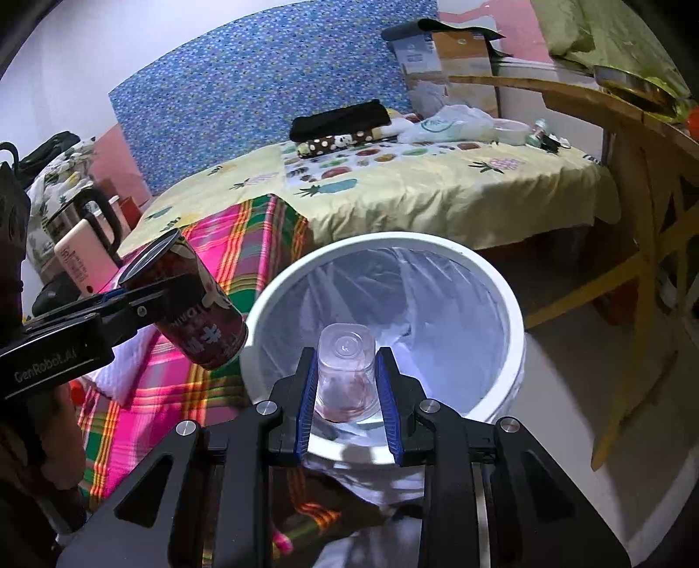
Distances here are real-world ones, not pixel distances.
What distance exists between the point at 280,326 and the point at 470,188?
0.534 meters

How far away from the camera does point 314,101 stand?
3.781 feet

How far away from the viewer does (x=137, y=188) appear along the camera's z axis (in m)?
1.212

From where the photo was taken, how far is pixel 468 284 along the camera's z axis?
0.831 ft

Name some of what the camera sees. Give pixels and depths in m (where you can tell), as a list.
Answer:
- clear plastic cup [346,372]
- bin [499,282]: 0.210 m

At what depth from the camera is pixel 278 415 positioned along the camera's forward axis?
74 mm

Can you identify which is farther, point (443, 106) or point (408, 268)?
point (443, 106)

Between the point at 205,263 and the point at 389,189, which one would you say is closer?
the point at 205,263

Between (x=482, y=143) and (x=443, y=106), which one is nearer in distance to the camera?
(x=482, y=143)

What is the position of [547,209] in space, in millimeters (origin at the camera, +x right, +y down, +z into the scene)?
(558, -219, 550)

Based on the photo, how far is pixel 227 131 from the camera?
3.859 feet

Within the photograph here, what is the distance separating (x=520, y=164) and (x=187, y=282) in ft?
2.732

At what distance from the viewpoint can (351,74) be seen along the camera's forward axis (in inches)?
42.08

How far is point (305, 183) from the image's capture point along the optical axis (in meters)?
0.743

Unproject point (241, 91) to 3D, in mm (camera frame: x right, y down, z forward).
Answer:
(-521, -1031, 1047)

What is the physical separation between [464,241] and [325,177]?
0.433m

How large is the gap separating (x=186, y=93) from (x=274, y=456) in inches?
64.68

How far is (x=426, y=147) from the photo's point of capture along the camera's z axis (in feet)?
2.676
